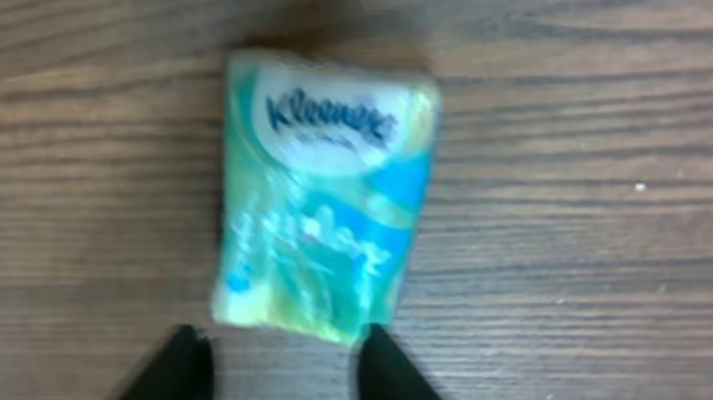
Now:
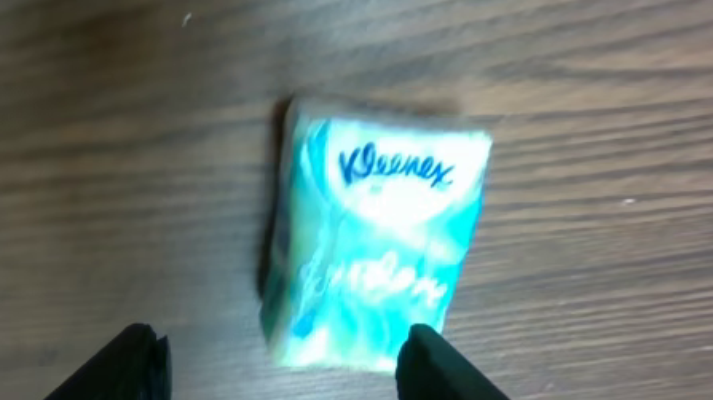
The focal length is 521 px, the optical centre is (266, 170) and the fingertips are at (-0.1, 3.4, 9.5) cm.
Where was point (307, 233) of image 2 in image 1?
[236, 182]
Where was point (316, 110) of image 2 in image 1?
[248, 56]
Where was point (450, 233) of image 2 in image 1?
[391, 192]
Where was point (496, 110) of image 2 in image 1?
[471, 72]
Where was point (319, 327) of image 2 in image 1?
[257, 284]
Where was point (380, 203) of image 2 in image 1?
[310, 153]
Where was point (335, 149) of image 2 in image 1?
[263, 94]
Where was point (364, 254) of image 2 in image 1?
[297, 208]
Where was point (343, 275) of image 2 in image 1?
[277, 230]
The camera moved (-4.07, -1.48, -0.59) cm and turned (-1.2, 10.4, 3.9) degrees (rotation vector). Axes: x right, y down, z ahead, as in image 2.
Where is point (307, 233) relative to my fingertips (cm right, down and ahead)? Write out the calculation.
Match in image 1: (236, 182)
Lens distortion: small
With the camera's turn undone = (236, 182) rotated by (1.2, -10.4, -3.9) degrees = (140, 177)
Shift in x = 140 - 307 = -167 px
Pixels from centre = 140 - 266 = -126 px
Depth = (focal length · move right - pixels from centre · move ahead) / shift = (521 · (-4.07) - (-126) · (-0.59)) / (-167) = (-2120.47 - 74.34) / (-167) = -2194.81 / (-167) = 13.1 cm
Right of the camera = (x - centre x) · depth / focal length = (307 - 266) · 13.1 / 521 = 1.0 cm
Down from the camera = (y - centre y) · depth / focal length = (233 - 170) · 13.1 / 521 = 1.6 cm
From the fingertips = (right, down, depth) - fingertips = (1.0, 1.6, 13.1) - (-0.1, 3.4, 9.5) = (1.1, -1.8, 3.6) cm
Would closing now pinch that exact spot? no
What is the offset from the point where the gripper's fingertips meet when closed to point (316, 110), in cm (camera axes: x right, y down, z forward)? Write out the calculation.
Match in image 1: (248, 56)
Lens distortion: small
With the camera's turn undone = (248, 56) rotated by (1.2, -10.4, -3.9) degrees = (143, 46)
Shift in x = 143 - 316 = -173 px
Pixels from centre = 143 - 266 = -123 px
Depth = (focal length · move right - pixels from centre · move ahead) / shift = (521 · (-4.07) - (-123) · (-0.59)) / (-173) = (-2120.47 - 72.57) / (-173) = -2193.04 / (-173) = 12.7 cm
Right of the camera = (x - centre x) · depth / focal length = (316 - 266) · 12.7 / 521 = 1.2 cm
Down from the camera = (y - centre y) · depth / focal length = (110 - 170) · 12.7 / 521 = -1.5 cm
From the fingertips = (right, down, depth) - fingertips = (1.2, -1.5, 12.7) - (-0.1, 3.4, 9.5) = (1.3, -4.9, 3.2) cm
Would closing now pinch that exact spot? no
